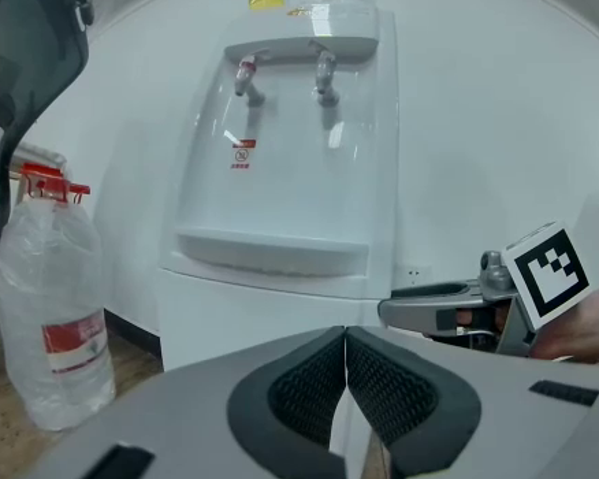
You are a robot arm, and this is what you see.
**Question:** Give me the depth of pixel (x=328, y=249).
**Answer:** 194 mm

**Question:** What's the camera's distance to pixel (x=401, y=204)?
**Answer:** 462 mm

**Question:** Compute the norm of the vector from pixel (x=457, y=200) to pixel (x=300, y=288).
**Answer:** 476 mm

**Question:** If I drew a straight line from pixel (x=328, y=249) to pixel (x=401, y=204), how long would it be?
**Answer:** 362 mm

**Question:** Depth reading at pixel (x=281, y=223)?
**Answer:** 254 mm

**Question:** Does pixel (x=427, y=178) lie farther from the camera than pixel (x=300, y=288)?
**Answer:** Yes

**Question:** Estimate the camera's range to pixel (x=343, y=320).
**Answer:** 205 mm

